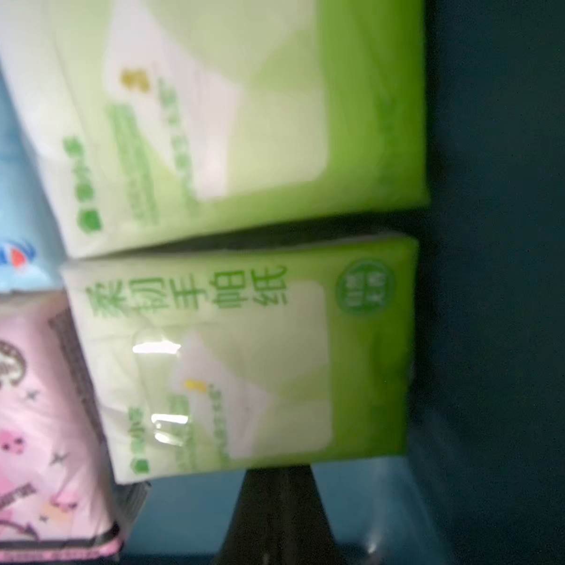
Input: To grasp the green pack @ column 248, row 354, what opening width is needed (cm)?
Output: 6.6cm.
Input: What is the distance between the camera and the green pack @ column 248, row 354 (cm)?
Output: 6.4cm.
